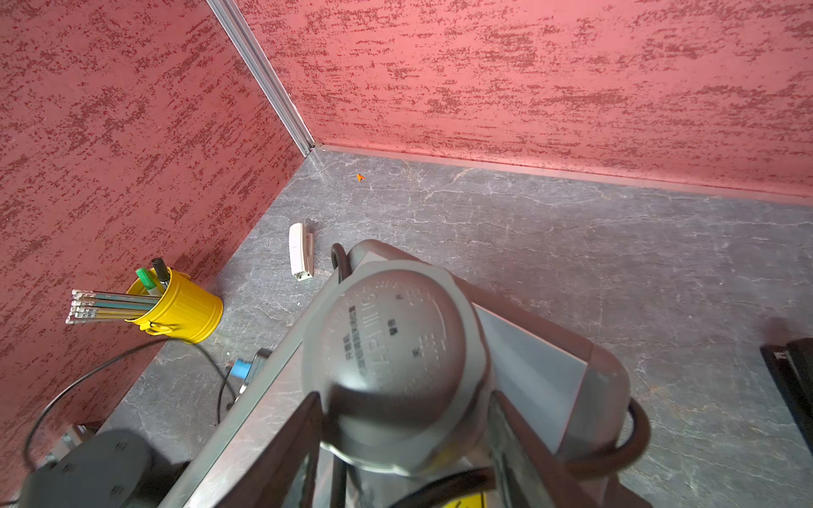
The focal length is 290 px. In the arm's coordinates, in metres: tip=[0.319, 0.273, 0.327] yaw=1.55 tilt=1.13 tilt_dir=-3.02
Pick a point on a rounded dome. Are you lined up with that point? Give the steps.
Rounded dome: at (396, 364)
Going straight down, the gripper lands at: (402, 411)
Offset right in the image ≈ 0.003 m
Offset up in the image ≈ 0.009 m
Image right, in the arm's axes = (cos(yaw), sin(yaw)) = (cos(1.55), sin(1.55)) = (0.021, 1.000)
Image up, in the arm's axes = (-sin(yaw), cos(yaw)) = (-1.000, 0.021)
Move = offset right × image right + offset up × image up = 0.003 × (0.021, 1.000) + 0.009 × (-1.000, 0.021) = (-0.009, 0.003) m
Target = tip + move = (0.319, 0.273) + (-0.009, 0.003) = (0.310, 0.276) m
Length of the move = √((-0.009)² + 0.003²) = 0.009 m
Lined up (within 0.02 m)? 0.009 < 0.02, so yes
